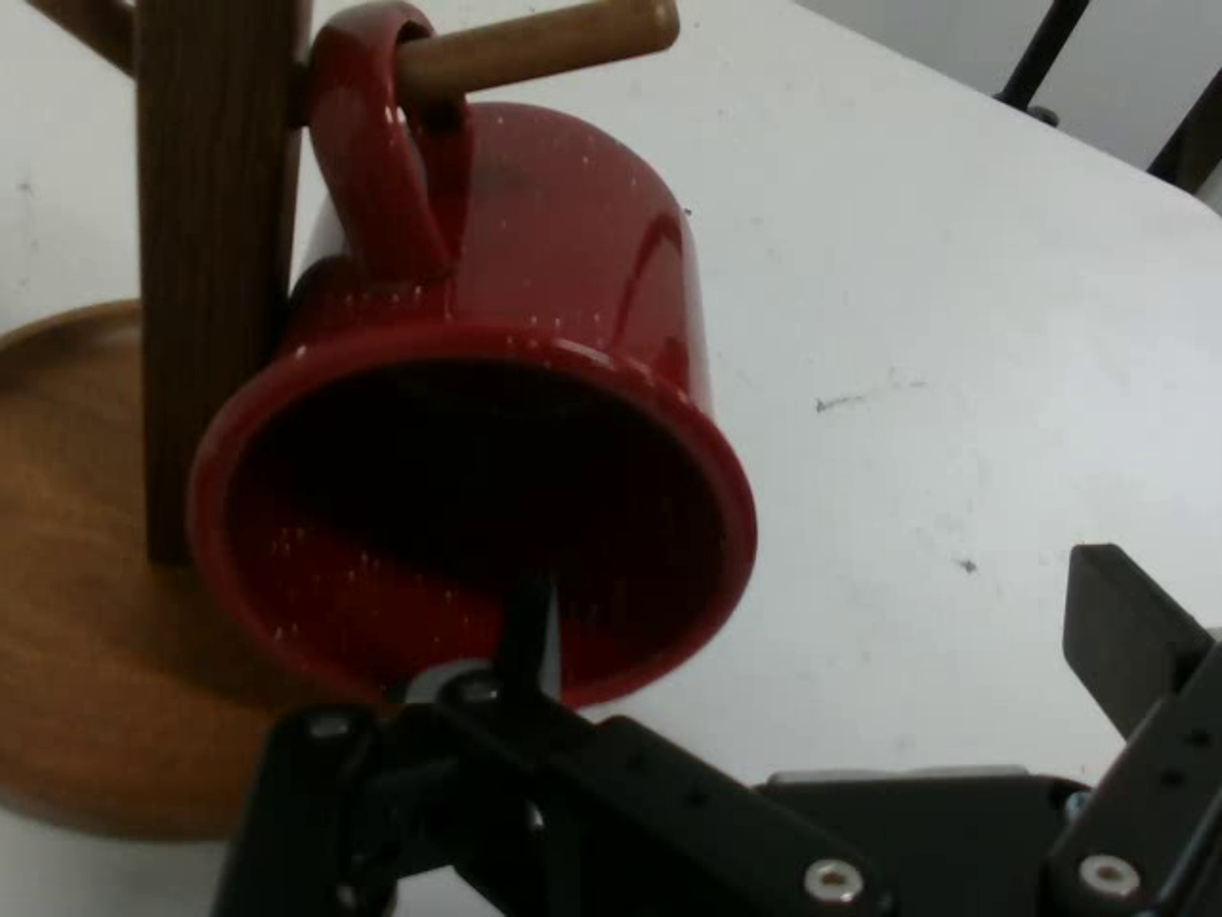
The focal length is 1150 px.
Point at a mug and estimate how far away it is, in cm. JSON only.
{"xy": [472, 415], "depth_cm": 29.2}
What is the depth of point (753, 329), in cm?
40.7
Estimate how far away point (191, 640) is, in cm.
26.1
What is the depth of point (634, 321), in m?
0.19
